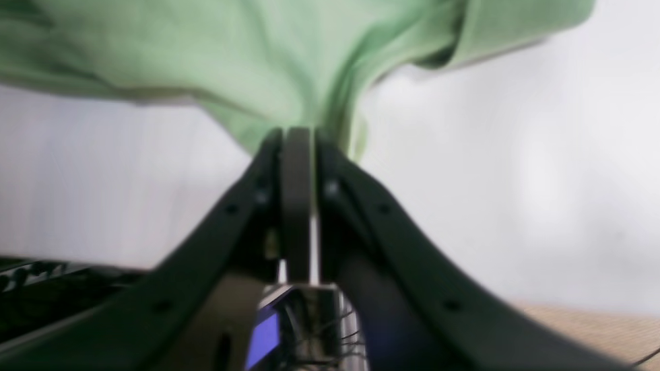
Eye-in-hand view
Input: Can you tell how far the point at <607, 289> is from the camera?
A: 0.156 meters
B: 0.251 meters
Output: A: 0.156 meters
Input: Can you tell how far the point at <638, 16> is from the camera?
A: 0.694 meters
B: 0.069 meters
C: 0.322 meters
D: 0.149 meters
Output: D: 0.149 meters
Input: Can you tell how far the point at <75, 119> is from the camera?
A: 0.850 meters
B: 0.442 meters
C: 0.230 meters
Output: C: 0.230 meters
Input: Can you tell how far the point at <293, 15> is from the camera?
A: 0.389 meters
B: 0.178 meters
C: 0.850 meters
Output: B: 0.178 meters
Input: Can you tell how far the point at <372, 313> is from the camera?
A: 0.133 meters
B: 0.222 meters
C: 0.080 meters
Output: C: 0.080 meters
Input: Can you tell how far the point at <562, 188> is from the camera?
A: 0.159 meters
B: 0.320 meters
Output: A: 0.159 meters
